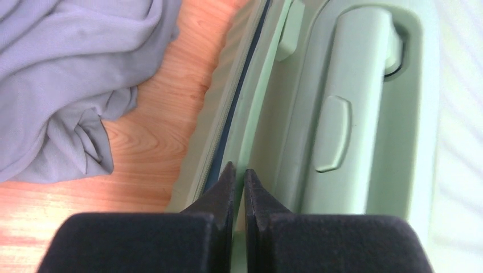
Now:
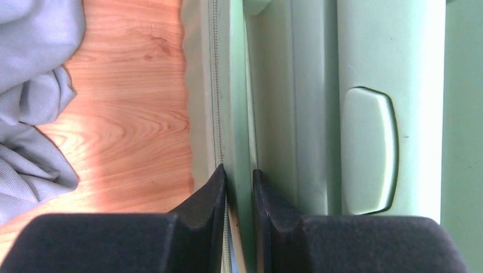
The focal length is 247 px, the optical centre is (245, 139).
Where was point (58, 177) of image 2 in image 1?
[101, 161]
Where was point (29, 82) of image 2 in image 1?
[115, 91]
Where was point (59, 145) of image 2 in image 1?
[110, 139]
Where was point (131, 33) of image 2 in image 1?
[187, 78]
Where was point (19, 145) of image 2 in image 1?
[88, 129]
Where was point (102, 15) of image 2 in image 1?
[173, 61]
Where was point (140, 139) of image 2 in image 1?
[167, 152]
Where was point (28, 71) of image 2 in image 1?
[120, 83]
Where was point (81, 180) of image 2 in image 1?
[114, 169]
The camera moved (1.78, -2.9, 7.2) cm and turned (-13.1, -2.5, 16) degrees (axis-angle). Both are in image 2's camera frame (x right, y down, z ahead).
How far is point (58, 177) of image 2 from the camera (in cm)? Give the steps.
Same point in image 1: (101, 161)
Lens distortion: small
Corrected for the turn = (101, 161) rotated by (13.1, 2.5, -16) degrees = (120, 141)
Disparity in x = 120 - 58 = 62 px
Pixels from centre = 120 - 245 = -125 px
Depth = (focal length * move right - pixels from centre * move ahead) / disparity = (247 * 1.78 - (-125) * 7.2) / 62 = (439.66 - (-900)) / 62 = 1339.66 / 62 = 21.6 cm
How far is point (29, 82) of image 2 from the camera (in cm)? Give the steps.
Same point in image 1: (115, 91)
Lens distortion: small
Corrected for the turn = (115, 91) rotated by (13.1, 2.5, -16) degrees = (105, 70)
Disparity in x = 105 - 29 = 76 px
Pixels from centre = 105 - 245 = -140 px
Depth = (focal length * move right - pixels from centre * move ahead) / disparity = (247 * 1.78 - (-140) * 7.2) / 76 = (439.66 - (-1008)) / 76 = 1447.66 / 76 = 19.0 cm
